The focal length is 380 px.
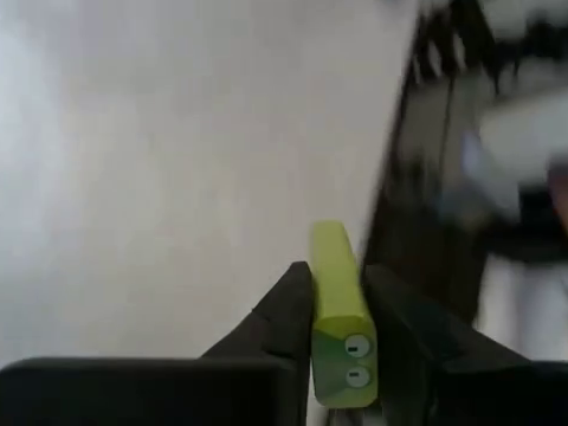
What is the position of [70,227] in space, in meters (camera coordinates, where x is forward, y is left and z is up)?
(0.204, 0.113, -0.008)

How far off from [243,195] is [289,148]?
0.068 m

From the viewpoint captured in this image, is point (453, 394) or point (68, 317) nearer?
point (453, 394)

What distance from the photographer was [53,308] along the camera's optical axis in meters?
0.194

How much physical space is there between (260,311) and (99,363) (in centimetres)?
4.1

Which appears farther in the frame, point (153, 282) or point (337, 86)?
point (337, 86)

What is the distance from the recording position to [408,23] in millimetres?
522

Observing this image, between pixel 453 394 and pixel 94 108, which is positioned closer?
pixel 453 394

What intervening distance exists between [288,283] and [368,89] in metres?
0.384

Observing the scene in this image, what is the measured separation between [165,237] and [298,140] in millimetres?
152

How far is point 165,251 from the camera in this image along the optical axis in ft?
0.787

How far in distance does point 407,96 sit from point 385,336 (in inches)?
18.73

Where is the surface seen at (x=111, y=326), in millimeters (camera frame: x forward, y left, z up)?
(213, 96, -63)

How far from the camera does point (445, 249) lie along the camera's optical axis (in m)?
0.842

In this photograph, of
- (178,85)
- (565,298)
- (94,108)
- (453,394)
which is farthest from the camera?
(565,298)

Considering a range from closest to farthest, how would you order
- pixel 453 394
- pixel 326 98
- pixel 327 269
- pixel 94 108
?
1. pixel 453 394
2. pixel 327 269
3. pixel 94 108
4. pixel 326 98

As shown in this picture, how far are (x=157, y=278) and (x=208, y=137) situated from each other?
10.3cm

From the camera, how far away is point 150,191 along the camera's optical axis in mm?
238

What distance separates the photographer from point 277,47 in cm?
33.1

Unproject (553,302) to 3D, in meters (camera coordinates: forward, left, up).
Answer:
(0.703, -0.506, -0.168)

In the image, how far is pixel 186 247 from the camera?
251 millimetres

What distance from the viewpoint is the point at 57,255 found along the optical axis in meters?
0.198

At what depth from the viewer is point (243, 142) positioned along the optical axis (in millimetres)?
293
